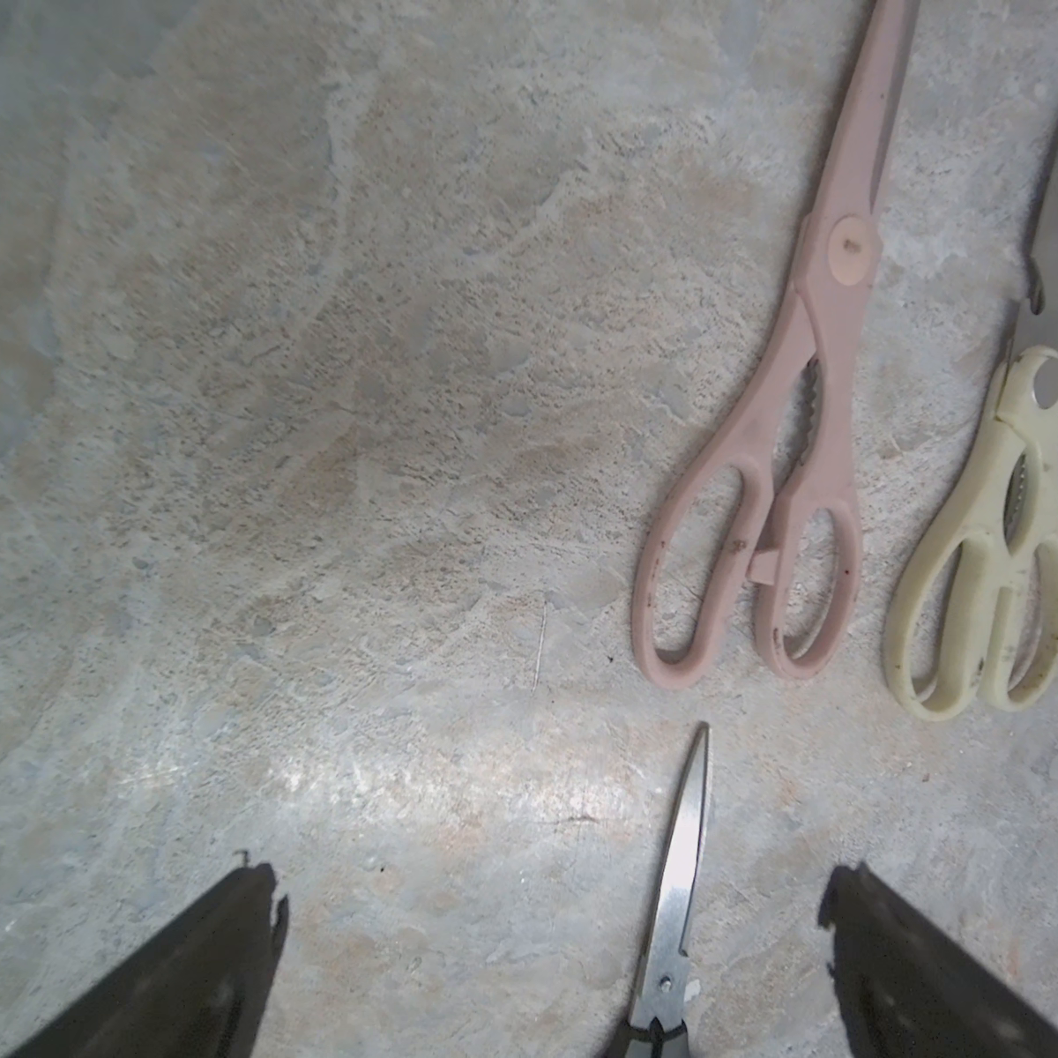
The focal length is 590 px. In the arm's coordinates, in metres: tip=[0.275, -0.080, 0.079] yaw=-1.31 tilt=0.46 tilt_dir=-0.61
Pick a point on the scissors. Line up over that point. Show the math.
Scissors: pixel (833, 270)
Spot straight below the gripper: (466, 712)
Offset right in the picture ~ 0.101 m
Offset up in the picture ~ 0.110 m
Picture right, in the arm's axes = (cos(yaw), sin(yaw)) = (cos(-1.31), sin(-1.31)) = (0.258, -0.966)
Picture up, in the arm's axes = (-sin(yaw), cos(yaw)) = (0.966, 0.258)
Move = offset right * picture right + offset up * picture up = 0.101 * (0.258, -0.966) + 0.110 * (0.966, 0.258) = (0.132, -0.069) m
Target = tip + move = (0.275, -0.080) + (0.132, -0.069) = (0.407, -0.149) m
Distance to move = sqrt(0.132**2 + (-0.069)**2) = 0.149 m
Lined up already (within 0.02 m)? 0.149 >= 0.02, so no
